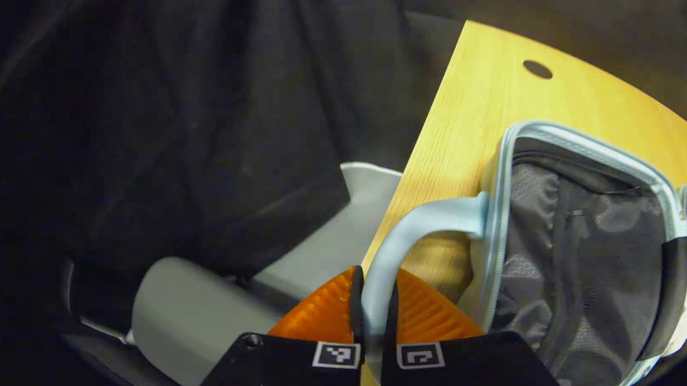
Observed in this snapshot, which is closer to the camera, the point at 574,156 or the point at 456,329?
the point at 456,329

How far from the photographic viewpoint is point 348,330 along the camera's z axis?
90 millimetres

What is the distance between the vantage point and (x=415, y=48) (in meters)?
0.522

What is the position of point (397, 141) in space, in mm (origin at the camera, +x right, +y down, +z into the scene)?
(167, -181, 805)

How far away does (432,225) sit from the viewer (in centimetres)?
14.8

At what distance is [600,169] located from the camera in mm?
168

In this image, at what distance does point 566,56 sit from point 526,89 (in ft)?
0.819

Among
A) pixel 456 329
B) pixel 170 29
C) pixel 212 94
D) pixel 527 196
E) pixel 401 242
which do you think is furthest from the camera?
pixel 212 94

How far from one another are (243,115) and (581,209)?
0.558 meters

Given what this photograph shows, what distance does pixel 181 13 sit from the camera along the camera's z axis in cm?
27.2

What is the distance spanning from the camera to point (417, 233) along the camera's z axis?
143 millimetres

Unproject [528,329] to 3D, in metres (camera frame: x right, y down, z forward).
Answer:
(0.127, 0.120, 0.139)

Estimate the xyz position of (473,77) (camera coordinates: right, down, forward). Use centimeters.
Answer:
(17.7, -17.8, 30.9)

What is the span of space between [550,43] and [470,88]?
1.065 ft

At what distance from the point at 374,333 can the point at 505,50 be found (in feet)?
1.647

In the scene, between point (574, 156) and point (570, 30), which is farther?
point (570, 30)

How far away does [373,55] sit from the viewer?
56.2 centimetres

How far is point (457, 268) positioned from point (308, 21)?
0.608 meters

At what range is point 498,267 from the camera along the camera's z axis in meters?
0.126

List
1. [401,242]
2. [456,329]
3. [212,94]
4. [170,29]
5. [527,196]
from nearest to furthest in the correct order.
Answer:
[456,329], [401,242], [527,196], [170,29], [212,94]

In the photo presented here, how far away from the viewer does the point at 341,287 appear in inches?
4.92

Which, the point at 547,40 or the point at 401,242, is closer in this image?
the point at 401,242

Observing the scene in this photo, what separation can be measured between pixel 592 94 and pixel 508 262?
15.76 inches
